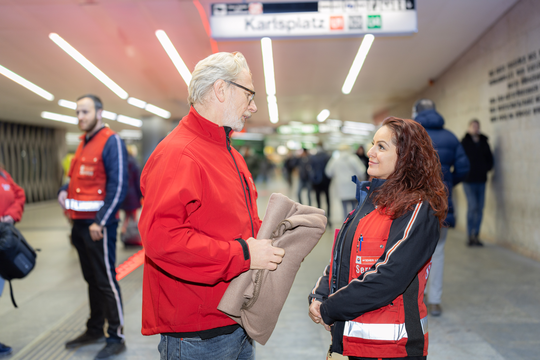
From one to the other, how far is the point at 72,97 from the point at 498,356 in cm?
1136

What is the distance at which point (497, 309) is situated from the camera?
3586 mm

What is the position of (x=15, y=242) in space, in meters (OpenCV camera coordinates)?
(-1.90, 0.46, 2.95)

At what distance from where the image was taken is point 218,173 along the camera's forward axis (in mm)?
1379

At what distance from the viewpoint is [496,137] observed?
6.29m

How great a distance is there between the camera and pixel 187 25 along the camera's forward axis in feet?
19.3

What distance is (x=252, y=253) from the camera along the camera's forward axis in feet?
4.39

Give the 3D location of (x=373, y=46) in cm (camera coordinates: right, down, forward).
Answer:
(181, -234, 693)

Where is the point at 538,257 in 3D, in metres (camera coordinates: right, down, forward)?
(3.48, 1.00, 5.12)

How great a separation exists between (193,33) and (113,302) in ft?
15.1

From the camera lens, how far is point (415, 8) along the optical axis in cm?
447

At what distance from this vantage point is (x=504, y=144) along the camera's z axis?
6020 millimetres

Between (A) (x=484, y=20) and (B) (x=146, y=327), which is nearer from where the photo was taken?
(B) (x=146, y=327)

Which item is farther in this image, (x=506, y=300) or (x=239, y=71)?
(x=506, y=300)

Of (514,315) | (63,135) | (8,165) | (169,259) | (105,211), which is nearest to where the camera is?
(169,259)

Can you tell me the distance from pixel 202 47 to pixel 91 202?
4.71 meters

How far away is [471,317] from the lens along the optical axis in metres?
3.44

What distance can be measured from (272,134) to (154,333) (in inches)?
822

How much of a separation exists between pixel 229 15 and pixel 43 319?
3752 mm

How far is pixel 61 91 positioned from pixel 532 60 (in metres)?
10.1

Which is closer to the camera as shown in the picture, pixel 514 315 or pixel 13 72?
pixel 514 315

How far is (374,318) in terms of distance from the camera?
4.65ft

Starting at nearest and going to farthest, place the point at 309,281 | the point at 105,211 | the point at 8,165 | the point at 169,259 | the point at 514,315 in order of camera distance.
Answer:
1. the point at 169,259
2. the point at 105,211
3. the point at 514,315
4. the point at 309,281
5. the point at 8,165
